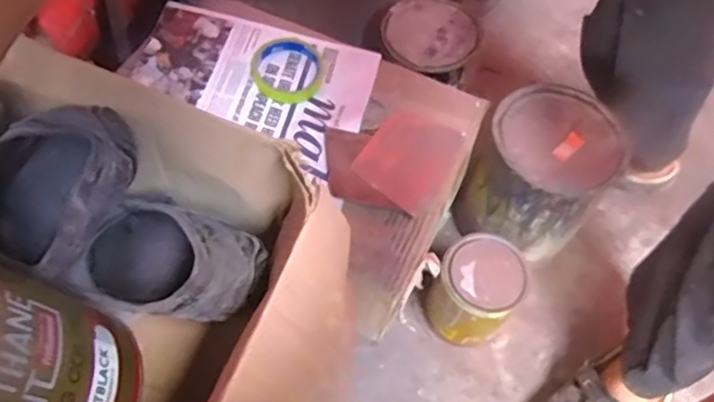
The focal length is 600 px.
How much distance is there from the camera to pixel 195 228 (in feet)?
1.572

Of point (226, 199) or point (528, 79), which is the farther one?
point (528, 79)

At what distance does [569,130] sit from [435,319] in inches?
11.16

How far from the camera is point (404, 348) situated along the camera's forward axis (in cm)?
78.1

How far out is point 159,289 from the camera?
54.9 cm

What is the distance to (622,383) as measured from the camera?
26.94 inches

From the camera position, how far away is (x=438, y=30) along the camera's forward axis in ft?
3.161

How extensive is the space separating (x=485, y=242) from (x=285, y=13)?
1.479ft

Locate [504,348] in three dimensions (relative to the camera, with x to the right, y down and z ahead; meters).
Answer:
(0.195, 0.194, 0.789)

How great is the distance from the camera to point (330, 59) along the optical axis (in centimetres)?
77.8

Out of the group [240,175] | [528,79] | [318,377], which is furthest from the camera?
[528,79]

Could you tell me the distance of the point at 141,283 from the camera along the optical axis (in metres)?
0.559

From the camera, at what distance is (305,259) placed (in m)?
0.437

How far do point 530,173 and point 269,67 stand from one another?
1.131ft

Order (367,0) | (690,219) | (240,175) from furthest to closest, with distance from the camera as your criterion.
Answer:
(367,0)
(690,219)
(240,175)

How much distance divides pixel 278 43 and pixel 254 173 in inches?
12.79

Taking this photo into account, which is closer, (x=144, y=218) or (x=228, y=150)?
(x=228, y=150)

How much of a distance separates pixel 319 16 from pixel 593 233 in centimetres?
52.7

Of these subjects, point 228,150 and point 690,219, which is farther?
point 690,219

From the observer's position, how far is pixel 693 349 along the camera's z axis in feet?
1.969

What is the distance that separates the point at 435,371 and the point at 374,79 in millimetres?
380

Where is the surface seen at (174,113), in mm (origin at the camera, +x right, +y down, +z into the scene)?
(-146, -70, 481)

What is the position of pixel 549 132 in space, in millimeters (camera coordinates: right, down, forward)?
(233, -83, 732)
